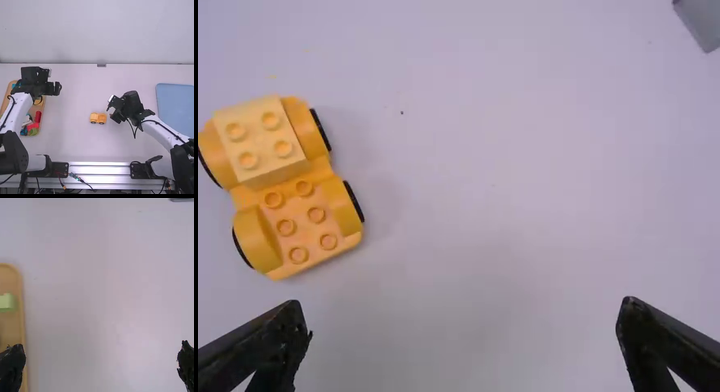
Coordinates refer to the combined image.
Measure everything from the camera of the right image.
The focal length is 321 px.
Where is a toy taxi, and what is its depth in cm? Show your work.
Location: (279, 184)
Edge pixels: (241, 104), (316, 264)
Span in the image = sqrt((316 - 241)^2 + (264 - 104)^2) = 177 px
Real span ≈ 8.9 cm
Distance from the camera = focal length * real span / span in the image = 321 * 8.9 / 177 = 16.1 cm
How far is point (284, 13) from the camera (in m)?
0.216
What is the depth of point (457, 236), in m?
0.209
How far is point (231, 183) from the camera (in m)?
0.163
